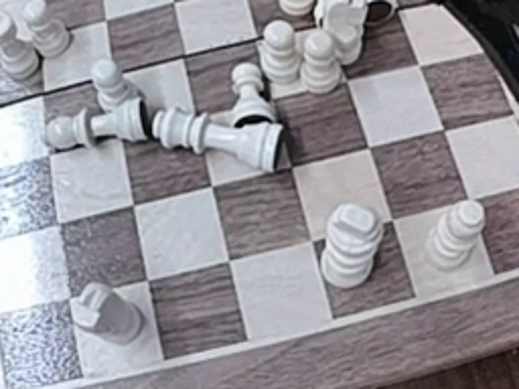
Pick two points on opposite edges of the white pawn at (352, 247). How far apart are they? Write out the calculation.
True size ≈ 1.5 cm
Edge pixels: (327, 241), (376, 253)
Size in the image = sqrt((376 - 327)^2 + (253 - 241)^2) = 50 px
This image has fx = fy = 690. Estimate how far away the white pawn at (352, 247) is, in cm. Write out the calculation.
Depth = focal length * true size / size in the image = 690 * 1.5 / 50 = 20.7 cm
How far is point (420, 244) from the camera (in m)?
0.247
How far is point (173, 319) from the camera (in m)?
0.241
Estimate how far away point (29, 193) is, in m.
0.259
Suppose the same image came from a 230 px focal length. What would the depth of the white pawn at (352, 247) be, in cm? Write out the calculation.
Depth = focal length * true size / size in the image = 230 * 1.5 / 50 = 6.9 cm
